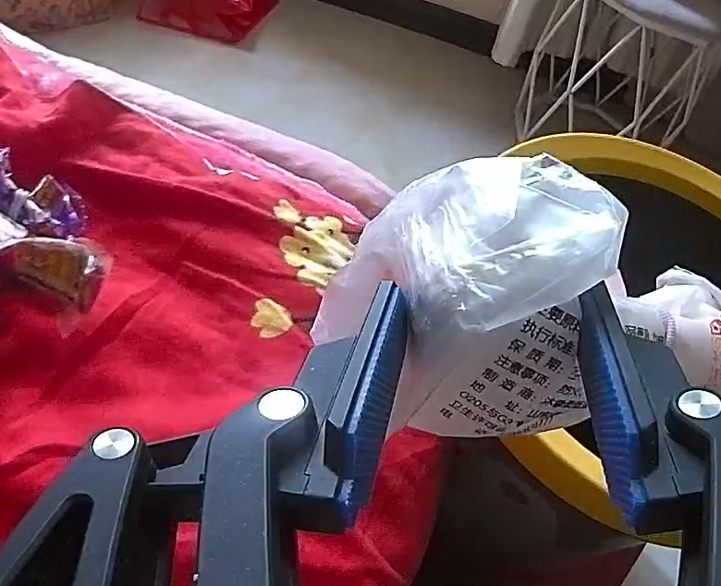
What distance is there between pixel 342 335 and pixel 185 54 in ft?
4.201

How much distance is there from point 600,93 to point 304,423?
1.417 m

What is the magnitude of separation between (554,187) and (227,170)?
0.717 feet

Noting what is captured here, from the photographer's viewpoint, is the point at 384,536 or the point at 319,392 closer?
the point at 319,392

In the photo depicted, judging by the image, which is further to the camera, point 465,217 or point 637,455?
point 465,217

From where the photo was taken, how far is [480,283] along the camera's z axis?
110 millimetres

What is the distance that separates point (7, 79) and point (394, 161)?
0.881 meters

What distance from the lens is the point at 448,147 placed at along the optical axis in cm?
115.2

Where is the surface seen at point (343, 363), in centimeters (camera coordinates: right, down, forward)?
(-0.3, 1.2, 9.7)

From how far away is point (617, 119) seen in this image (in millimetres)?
1256

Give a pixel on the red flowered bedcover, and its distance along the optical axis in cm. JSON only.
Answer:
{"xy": [49, 149], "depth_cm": 27.1}

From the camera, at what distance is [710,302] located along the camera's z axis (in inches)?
5.24

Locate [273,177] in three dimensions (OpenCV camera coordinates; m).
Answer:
(-0.049, -0.062, 0.308)

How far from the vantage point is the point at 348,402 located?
0.087 meters

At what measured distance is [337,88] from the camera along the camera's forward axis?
1217mm

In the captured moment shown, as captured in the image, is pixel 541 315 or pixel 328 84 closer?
pixel 541 315

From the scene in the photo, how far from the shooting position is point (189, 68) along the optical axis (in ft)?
3.871

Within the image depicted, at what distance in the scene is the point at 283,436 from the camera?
0.264ft
